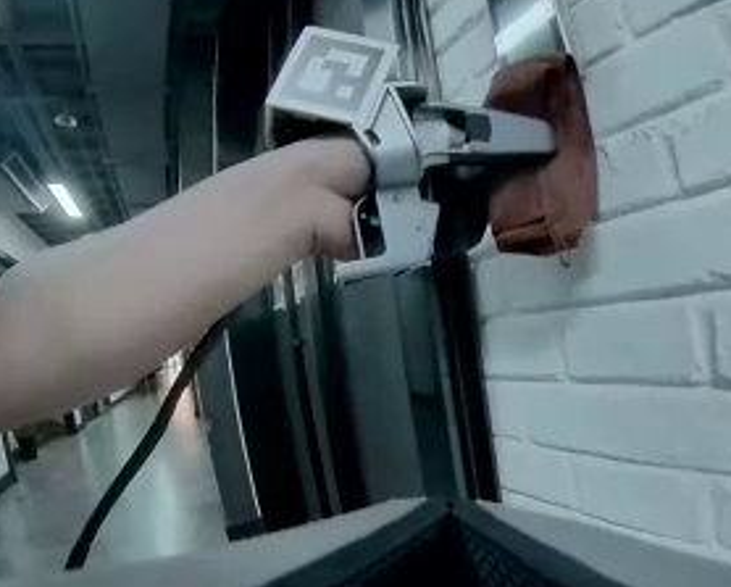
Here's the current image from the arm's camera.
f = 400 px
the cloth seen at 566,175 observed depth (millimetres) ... 247
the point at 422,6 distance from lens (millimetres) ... 440
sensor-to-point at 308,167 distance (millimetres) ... 231
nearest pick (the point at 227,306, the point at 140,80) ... point at 227,306
